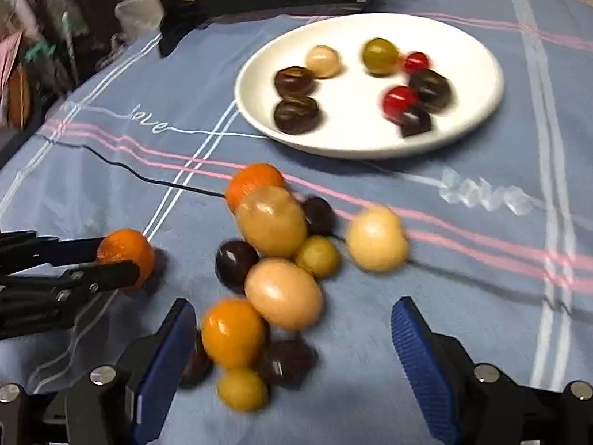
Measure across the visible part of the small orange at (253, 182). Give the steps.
True size ≈ 4.3 cm
Edge pixels: (225, 196), (278, 170)
Size in the image = √((278 − 225)² + (196 − 170)²) = 59 px
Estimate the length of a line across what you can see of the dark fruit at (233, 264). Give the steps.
True size ≈ 3.2 cm
Edge pixels: (223, 285), (244, 241)
Size in the image = √((244 − 223)² + (285 − 241)²) = 49 px
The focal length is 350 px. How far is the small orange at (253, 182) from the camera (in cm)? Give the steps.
Distance from the camera = focal length × true size / size in the image = 350 × 4.3 / 59 = 25.5 cm
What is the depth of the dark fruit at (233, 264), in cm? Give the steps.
Distance from the camera = focal length × true size / size in the image = 350 × 3.2 / 49 = 22.9 cm
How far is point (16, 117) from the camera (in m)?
1.463
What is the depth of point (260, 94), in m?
0.344
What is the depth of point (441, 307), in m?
0.193
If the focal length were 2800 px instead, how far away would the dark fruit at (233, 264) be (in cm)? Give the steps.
Distance from the camera = focal length × true size / size in the image = 2800 × 3.2 / 49 = 182.9 cm
